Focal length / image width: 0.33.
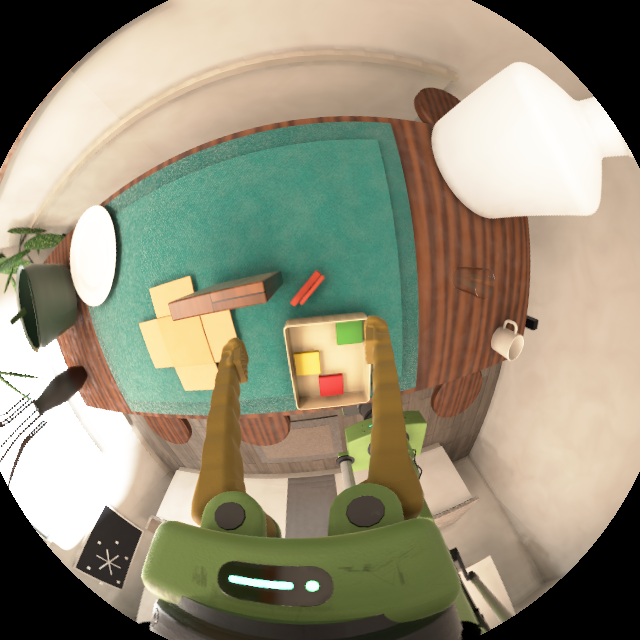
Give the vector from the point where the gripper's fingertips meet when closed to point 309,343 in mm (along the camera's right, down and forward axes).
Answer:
(-11, 37, 317)

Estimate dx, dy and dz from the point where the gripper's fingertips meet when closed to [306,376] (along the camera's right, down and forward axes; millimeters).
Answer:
(-21, 123, 343)

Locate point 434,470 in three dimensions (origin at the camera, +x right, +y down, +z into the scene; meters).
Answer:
(1.258, 1.654, 1.696)

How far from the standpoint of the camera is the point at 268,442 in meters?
0.99

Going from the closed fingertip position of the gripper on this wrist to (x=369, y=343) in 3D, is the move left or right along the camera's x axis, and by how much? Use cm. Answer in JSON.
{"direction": "right", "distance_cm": 4.4}

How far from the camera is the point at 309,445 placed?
6.104ft

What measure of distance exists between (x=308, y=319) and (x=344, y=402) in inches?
8.97

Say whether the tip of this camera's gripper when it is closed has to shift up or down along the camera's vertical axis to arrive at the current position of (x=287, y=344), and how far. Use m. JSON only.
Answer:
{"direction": "down", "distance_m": 0.035}

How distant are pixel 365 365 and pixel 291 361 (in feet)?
0.59

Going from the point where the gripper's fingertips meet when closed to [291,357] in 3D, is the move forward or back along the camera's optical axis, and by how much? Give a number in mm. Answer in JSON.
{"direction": "forward", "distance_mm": 311}

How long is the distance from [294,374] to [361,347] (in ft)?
0.57

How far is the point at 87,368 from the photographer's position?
20.10 inches

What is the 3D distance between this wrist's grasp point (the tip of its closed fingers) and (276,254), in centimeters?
31.0

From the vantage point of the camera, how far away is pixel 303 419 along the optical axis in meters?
1.77

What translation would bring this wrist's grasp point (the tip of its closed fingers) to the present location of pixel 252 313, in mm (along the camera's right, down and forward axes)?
(-139, -31, 292)

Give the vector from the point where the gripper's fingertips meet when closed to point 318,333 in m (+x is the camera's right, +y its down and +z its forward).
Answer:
(0.009, 0.014, 0.311)

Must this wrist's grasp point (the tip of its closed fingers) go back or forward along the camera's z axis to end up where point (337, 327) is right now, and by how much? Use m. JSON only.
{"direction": "forward", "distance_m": 0.294}

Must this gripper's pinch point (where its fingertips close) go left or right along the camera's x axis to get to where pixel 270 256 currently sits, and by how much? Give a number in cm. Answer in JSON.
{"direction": "left", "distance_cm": 9.2}

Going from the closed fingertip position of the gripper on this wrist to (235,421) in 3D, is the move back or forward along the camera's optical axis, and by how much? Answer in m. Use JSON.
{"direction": "back", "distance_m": 0.088}

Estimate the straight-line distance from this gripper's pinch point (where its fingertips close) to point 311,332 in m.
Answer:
0.31
